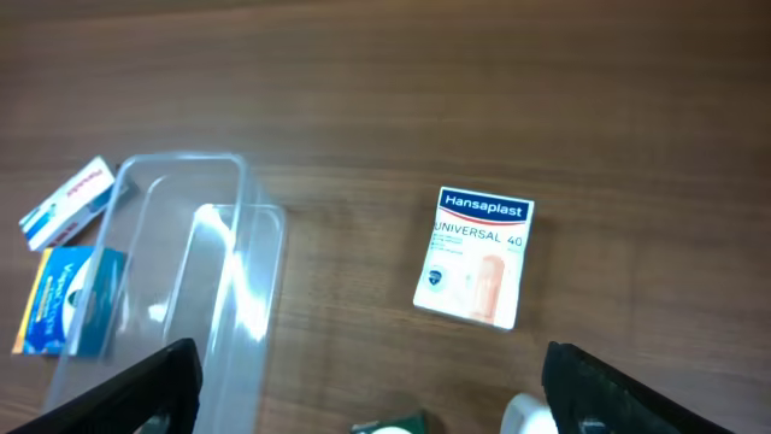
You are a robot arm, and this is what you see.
Q: How far off is the white carton at (466,289) from whoever took this picture?
(a) 20.0 inches
(b) 7.4 inches
(c) 12.2 inches
A: (c) 12.2 inches
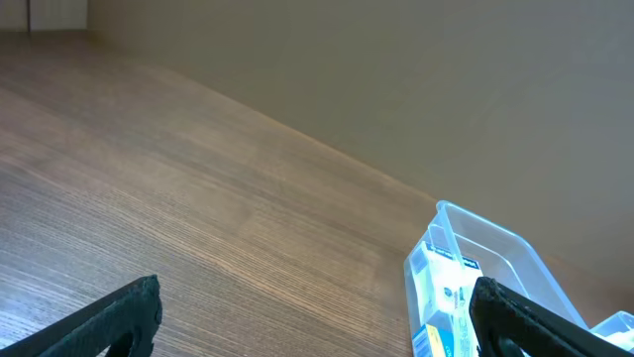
Q: How far off is the container at (441,259) from whoever took this picture?
(a) 19.8 inches
(b) 13.3 inches
A: (b) 13.3 inches
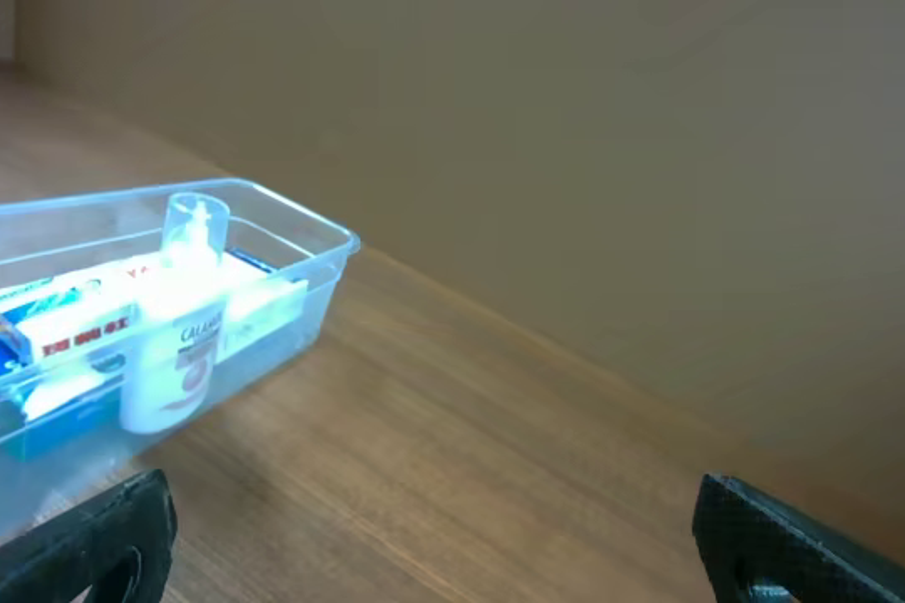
Q: How far off is the bottle at (180,293) from whoever took this picture?
(a) 5.5 inches
(b) 24.3 inches
(c) 2.6 inches
(d) 11.6 inches
A: (d) 11.6 inches
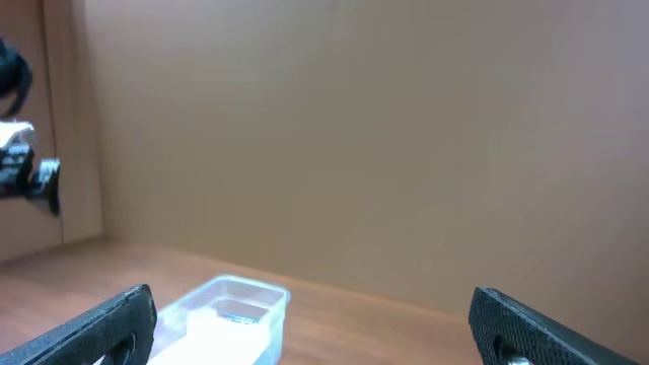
Q: How far off is the container at (237,338) from whoever took this picture?
(a) 38.2 inches
(b) 17.0 inches
(c) 25.5 inches
(d) 11.3 inches
A: (b) 17.0 inches
